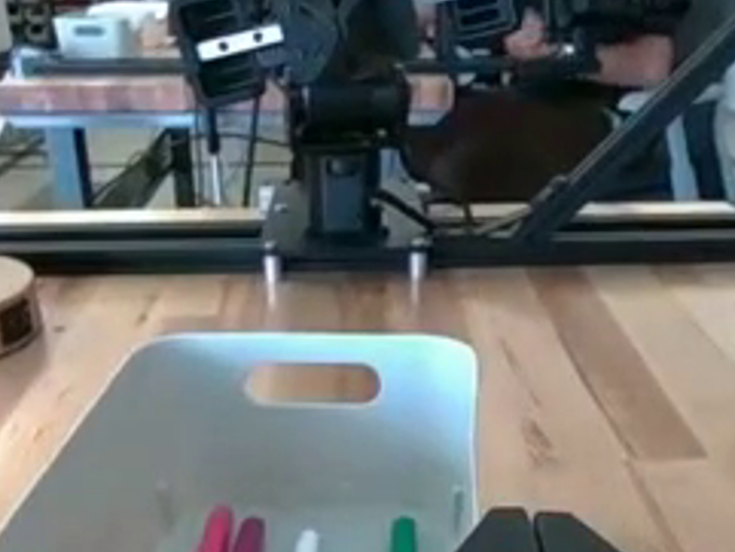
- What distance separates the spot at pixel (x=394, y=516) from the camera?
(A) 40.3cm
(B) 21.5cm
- A
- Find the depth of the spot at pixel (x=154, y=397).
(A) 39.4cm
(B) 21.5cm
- A
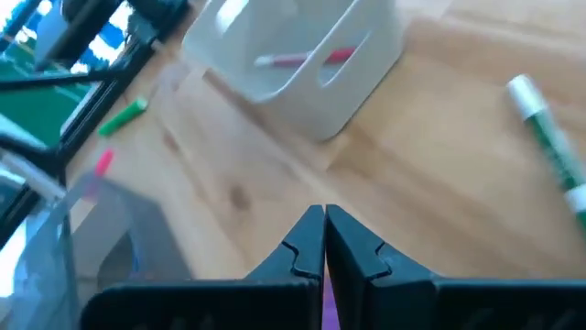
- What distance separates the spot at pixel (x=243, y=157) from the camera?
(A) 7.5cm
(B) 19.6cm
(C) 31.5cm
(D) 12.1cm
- C
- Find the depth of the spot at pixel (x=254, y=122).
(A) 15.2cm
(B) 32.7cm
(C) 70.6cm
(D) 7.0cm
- B
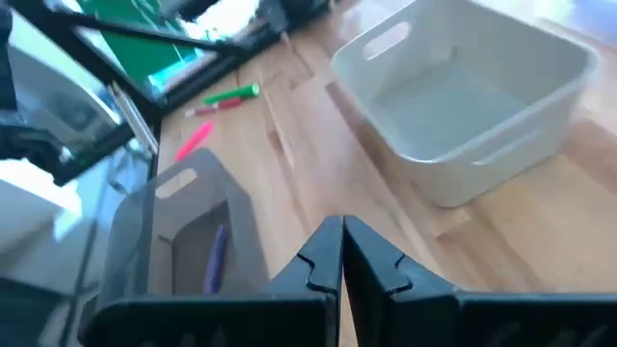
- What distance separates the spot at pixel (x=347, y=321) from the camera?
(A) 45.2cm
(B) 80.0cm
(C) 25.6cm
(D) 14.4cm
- C
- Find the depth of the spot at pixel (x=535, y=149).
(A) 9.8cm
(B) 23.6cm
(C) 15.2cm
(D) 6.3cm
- B
